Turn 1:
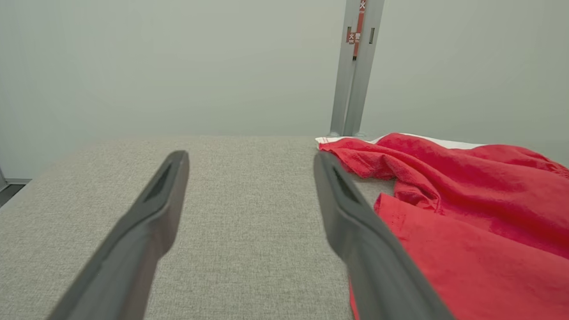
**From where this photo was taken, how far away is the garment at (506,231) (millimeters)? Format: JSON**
{"answer_mm": 302}

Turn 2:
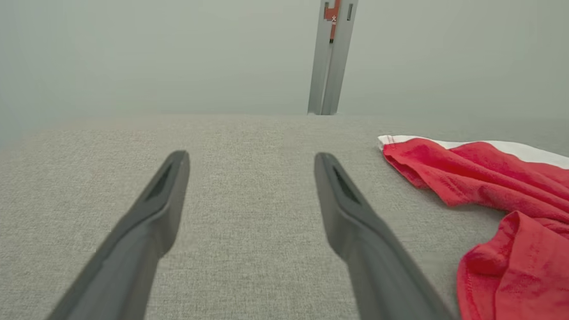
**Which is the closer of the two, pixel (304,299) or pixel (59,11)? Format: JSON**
{"answer": "pixel (304,299)"}

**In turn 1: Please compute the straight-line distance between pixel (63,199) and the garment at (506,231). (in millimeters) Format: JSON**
{"answer_mm": 458}

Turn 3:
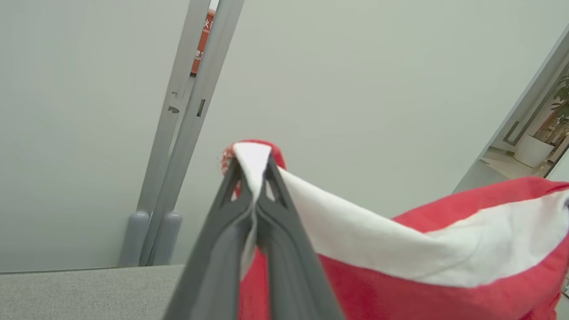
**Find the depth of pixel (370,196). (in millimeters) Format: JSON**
{"answer_mm": 911}

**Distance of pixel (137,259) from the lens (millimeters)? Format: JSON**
{"answer_mm": 634}

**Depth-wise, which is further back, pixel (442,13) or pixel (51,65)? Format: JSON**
{"answer": "pixel (442,13)"}

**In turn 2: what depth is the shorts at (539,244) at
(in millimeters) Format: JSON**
{"answer_mm": 244}

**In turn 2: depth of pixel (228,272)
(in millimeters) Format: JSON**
{"answer_mm": 231}

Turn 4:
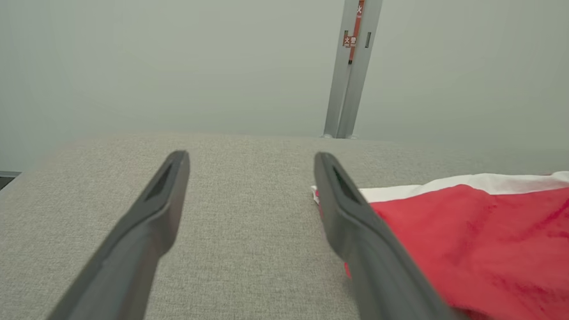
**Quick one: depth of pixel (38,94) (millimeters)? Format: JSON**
{"answer_mm": 713}

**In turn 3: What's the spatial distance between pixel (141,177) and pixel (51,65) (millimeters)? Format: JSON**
{"answer_mm": 243}

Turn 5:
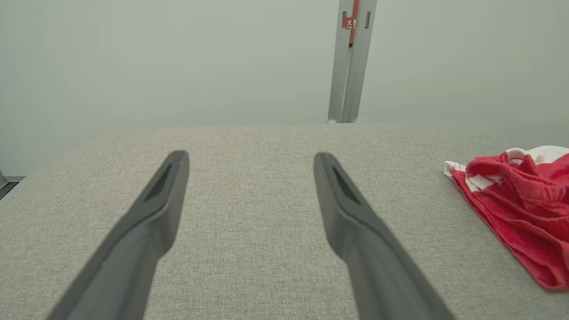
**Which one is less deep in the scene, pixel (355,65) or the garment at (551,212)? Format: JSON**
{"answer": "garment at (551,212)"}

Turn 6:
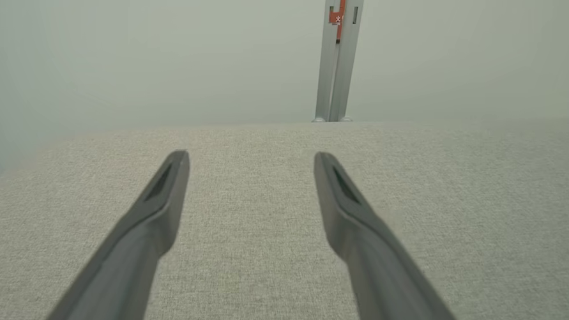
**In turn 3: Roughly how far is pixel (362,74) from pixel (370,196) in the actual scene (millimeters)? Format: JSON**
{"answer_mm": 375}

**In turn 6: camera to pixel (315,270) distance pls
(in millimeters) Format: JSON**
{"answer_mm": 250}

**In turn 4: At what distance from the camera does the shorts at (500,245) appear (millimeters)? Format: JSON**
{"answer_mm": 304}

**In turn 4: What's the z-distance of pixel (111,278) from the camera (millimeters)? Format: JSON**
{"answer_mm": 59}

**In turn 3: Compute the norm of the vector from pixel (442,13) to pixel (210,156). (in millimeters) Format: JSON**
{"answer_mm": 569}

